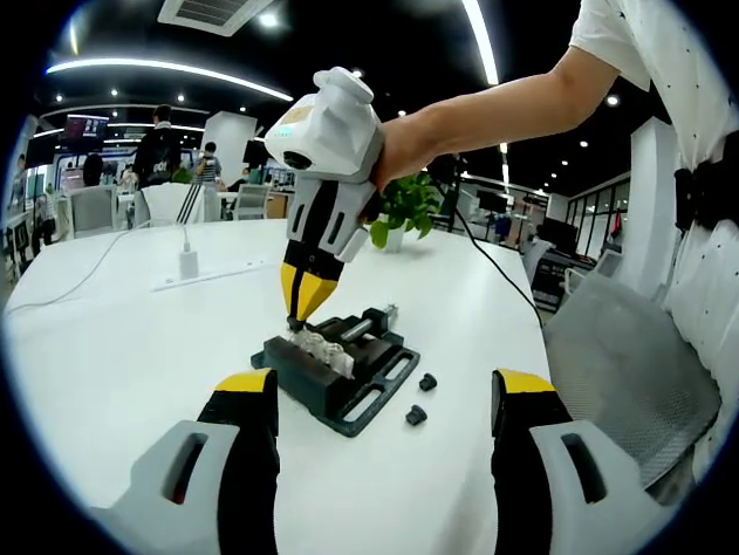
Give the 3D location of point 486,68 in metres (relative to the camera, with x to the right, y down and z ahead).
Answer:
(1.273, -2.323, 1.785)

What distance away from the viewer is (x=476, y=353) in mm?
318

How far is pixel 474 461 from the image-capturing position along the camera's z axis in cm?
14.9

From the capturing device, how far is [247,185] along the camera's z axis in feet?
9.056

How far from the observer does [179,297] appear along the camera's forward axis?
31.1 centimetres

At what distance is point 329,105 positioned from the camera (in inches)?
5.02

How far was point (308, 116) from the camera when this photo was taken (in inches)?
5.07

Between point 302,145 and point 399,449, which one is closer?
point 302,145

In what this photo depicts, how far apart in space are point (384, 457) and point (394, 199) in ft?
2.373

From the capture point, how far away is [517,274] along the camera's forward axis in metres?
0.843

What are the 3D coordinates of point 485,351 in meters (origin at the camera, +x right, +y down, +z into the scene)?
(0.168, 0.110, 0.323)

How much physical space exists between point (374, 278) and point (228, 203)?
11.882 ft

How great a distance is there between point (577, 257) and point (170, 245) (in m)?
3.724

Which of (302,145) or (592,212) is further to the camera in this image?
(592,212)

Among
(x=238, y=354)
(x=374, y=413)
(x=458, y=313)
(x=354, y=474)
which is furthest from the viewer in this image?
(x=458, y=313)

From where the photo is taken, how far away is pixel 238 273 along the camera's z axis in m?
0.453

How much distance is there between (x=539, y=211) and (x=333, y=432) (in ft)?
22.843
